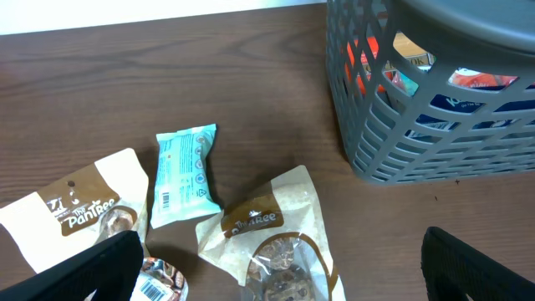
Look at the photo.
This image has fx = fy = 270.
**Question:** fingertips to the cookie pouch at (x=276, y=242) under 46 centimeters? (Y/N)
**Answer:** Y

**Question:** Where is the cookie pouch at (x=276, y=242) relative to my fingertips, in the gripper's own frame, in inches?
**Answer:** Right by 0.3 inches, down by 5.4 inches and forward by 5.6 inches

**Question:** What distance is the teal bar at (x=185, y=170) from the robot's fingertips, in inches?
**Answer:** 10.3 inches

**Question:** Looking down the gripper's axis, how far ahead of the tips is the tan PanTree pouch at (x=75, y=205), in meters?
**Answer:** 0.182 meters

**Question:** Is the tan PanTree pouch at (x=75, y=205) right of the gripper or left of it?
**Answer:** Left

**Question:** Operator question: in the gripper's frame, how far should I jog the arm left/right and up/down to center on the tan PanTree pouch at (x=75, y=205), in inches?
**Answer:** Left by 8.9 inches and down by 4.8 inches

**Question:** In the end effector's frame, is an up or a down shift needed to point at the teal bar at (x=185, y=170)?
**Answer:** Down

